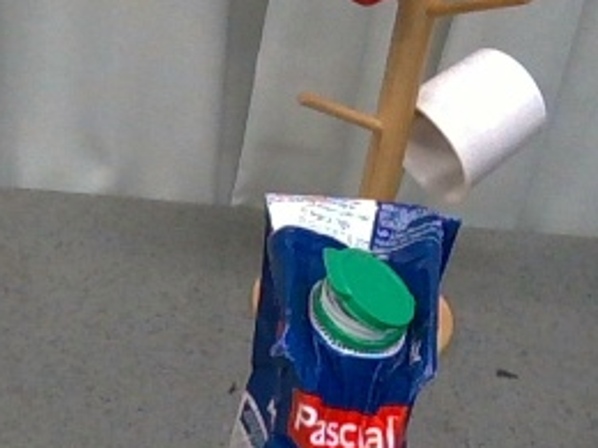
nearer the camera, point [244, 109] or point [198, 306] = point [198, 306]
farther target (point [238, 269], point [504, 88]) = point [238, 269]
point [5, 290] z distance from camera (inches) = 22.9
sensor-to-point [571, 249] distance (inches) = 29.4
